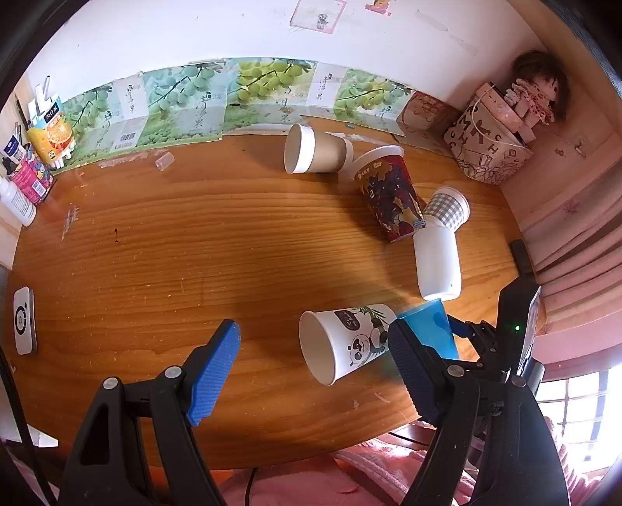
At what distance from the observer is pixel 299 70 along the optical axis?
12.65 inches

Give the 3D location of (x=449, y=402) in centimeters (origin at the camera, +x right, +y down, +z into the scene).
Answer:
(4.5, 4.6, 5.8)

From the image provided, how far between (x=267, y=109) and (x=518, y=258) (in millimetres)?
625

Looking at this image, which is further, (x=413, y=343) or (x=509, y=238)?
(x=509, y=238)

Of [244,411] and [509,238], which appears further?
[509,238]

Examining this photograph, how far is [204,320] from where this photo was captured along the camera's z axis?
0.228 metres

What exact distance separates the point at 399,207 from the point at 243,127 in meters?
0.278

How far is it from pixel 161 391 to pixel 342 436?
23.1 centimetres

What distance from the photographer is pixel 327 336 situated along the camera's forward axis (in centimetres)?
18.5

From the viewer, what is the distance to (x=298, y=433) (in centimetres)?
20.5

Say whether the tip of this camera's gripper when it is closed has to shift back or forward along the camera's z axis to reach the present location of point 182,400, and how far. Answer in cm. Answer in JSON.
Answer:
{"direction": "back", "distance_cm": 6.9}

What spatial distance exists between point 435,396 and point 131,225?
1.105 feet

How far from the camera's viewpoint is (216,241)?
263 mm

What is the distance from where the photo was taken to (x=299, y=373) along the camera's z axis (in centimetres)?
23.2

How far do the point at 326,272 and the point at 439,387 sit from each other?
0.723ft

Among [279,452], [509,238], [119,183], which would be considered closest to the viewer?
[279,452]

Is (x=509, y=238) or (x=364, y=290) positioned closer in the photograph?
(x=364, y=290)

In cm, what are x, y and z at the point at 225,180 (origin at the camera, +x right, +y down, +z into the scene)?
(-11.7, -10.7, 29.6)

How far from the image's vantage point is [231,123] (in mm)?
339

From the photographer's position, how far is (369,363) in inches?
9.97

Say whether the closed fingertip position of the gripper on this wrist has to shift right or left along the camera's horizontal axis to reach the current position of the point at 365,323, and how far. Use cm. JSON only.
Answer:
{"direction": "right", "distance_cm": 4.8}

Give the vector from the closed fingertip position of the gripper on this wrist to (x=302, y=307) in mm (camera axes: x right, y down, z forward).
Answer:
(-10, 17, 130)

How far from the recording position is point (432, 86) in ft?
1.185

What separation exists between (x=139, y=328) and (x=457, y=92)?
711mm

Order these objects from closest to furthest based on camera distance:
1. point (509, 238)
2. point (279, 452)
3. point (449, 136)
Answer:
point (279, 452), point (509, 238), point (449, 136)

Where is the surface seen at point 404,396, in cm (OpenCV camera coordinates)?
(11.4, 16.8, 24.6)

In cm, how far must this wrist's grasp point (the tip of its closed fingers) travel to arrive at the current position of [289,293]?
13.4
